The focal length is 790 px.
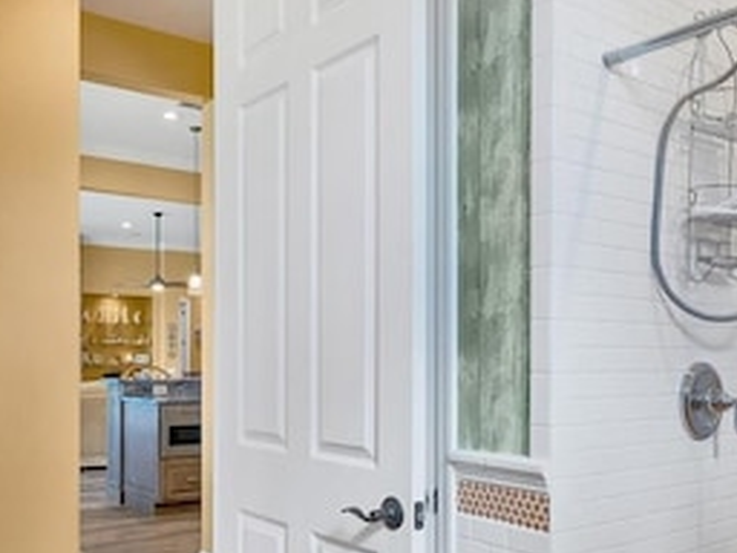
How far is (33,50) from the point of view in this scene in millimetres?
3169

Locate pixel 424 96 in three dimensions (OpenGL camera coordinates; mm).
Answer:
(106, 345, -1631)

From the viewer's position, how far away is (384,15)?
1694 millimetres

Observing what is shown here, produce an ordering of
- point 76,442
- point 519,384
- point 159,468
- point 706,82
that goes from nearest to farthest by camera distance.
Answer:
point 519,384 → point 706,82 → point 76,442 → point 159,468

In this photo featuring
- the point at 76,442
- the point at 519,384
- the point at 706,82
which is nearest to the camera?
the point at 519,384

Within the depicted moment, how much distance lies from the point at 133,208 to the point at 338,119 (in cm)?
762

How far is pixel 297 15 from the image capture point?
6.42 ft

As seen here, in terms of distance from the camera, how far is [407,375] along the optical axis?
157cm

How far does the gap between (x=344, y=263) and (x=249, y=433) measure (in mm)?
569

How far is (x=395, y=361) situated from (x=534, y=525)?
0.42 meters

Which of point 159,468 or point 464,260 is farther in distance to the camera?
point 159,468

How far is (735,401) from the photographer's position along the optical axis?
1.79 meters

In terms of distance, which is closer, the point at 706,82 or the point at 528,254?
the point at 528,254

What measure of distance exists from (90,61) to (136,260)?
7938 millimetres

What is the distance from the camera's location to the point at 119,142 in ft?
22.8

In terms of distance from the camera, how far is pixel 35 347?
3.09 m

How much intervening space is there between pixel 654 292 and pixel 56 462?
7.93 feet

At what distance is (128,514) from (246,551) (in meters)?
4.28

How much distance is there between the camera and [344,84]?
1796 millimetres

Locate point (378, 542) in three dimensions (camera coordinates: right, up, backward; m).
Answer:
(0.02, -0.56, -1.61)

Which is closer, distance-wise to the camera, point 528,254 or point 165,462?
point 528,254

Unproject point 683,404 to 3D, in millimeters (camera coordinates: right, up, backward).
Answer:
(693, -292, -1775)

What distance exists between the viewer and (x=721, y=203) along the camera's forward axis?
1.82m
